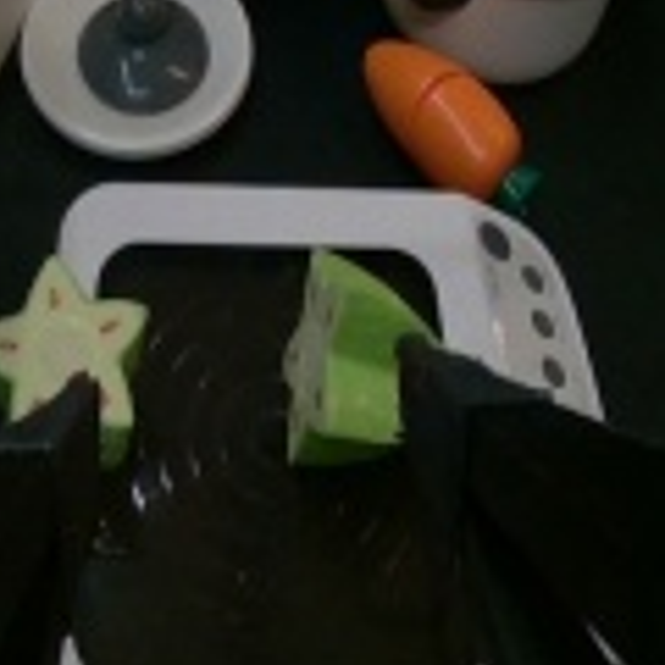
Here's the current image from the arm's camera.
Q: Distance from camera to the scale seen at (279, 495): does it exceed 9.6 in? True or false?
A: true
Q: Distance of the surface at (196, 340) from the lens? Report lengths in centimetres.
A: 36.4
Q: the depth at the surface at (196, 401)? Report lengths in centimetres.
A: 35.1
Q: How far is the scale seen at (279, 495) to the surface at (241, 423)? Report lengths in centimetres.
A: 2.8
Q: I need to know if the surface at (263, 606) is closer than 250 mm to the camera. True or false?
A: false
